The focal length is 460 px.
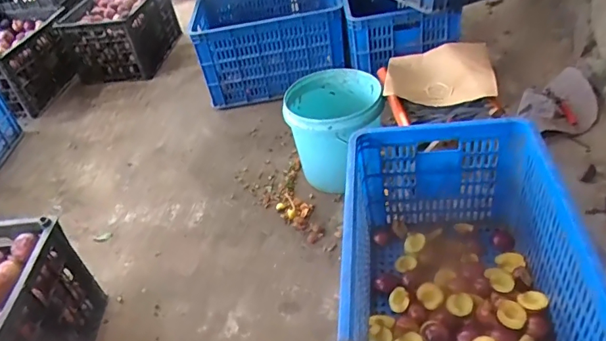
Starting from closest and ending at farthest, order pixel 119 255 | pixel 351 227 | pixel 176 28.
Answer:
pixel 351 227 → pixel 119 255 → pixel 176 28

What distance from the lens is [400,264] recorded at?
3.530 ft

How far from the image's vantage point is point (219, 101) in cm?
171.9

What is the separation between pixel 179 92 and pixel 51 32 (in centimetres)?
59.7

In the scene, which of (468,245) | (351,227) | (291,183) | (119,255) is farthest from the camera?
(291,183)

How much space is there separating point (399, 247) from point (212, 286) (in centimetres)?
47.2

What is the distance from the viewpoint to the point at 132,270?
3.990 ft

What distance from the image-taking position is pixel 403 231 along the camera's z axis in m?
1.128

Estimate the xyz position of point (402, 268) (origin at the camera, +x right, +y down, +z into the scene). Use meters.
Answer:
(0.230, 0.227, 1.070)

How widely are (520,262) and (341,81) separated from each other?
66.7 centimetres

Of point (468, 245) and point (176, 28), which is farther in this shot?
point (176, 28)

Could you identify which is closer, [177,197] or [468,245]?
[468,245]

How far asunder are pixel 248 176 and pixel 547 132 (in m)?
0.875

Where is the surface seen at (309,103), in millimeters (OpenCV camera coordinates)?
(18, -193, 1342)

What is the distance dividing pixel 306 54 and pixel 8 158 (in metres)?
1.173

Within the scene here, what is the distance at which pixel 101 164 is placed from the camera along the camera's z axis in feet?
5.299

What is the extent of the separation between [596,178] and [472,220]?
0.359 m

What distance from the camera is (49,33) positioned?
1874 mm

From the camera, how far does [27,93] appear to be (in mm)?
1845

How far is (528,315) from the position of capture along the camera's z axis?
830mm

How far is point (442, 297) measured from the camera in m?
0.945

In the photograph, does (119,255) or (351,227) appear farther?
(119,255)

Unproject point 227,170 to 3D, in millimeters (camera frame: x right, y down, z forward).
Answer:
(-243, -1, 1498)
